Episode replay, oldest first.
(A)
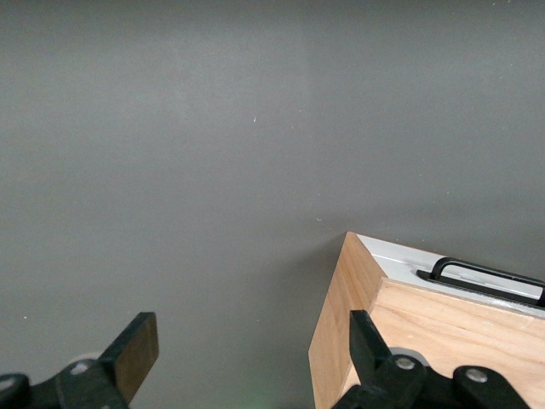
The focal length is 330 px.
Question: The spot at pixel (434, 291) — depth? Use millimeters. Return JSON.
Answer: {"result_mm": 390}

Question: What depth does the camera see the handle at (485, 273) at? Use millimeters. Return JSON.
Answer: {"result_mm": 432}

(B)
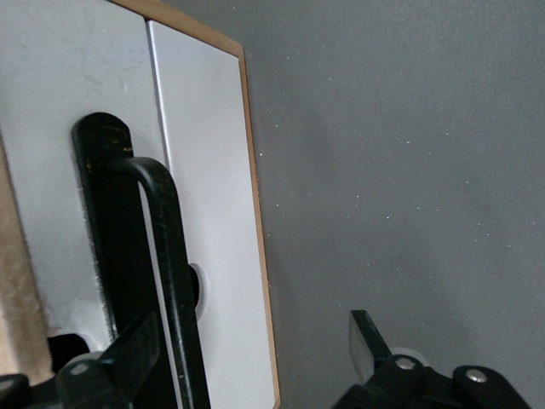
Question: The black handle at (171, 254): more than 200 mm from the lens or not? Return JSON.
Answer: {"result": false}

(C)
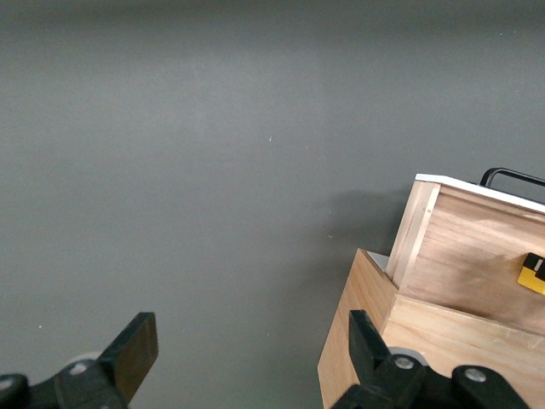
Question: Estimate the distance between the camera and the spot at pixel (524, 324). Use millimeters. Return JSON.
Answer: {"result_mm": 472}

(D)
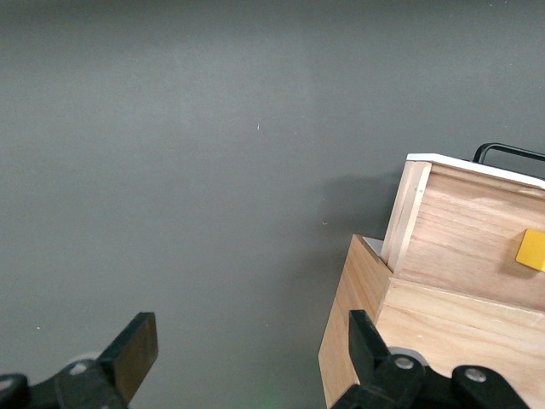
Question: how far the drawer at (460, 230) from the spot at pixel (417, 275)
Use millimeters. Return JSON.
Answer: {"result_mm": 84}

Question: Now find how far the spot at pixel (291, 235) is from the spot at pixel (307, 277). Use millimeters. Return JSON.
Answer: {"result_mm": 88}

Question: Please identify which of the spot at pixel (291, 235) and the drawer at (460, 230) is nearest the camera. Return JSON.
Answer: {"result": "drawer at (460, 230)"}

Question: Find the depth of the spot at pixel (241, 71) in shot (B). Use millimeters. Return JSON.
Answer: {"result_mm": 280}

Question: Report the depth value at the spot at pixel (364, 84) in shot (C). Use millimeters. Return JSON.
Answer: {"result_mm": 553}

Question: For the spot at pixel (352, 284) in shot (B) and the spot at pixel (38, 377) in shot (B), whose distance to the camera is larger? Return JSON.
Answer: {"result": "spot at pixel (352, 284) in shot (B)"}

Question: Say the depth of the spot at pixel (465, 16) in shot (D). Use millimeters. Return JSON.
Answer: {"result_mm": 516}

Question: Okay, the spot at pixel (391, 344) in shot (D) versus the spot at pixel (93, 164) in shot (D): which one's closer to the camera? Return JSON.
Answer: {"result": "spot at pixel (391, 344) in shot (D)"}

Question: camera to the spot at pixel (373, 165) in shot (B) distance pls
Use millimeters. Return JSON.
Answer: {"result_mm": 262}

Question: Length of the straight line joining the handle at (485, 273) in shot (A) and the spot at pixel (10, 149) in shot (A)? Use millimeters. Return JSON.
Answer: {"result_mm": 777}

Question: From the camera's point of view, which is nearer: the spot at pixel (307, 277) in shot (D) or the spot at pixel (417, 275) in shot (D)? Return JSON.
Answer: {"result": "spot at pixel (417, 275) in shot (D)"}

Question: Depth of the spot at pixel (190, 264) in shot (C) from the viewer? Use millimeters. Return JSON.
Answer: {"result_mm": 626}

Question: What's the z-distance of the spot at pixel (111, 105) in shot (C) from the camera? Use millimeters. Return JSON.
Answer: {"result_mm": 571}

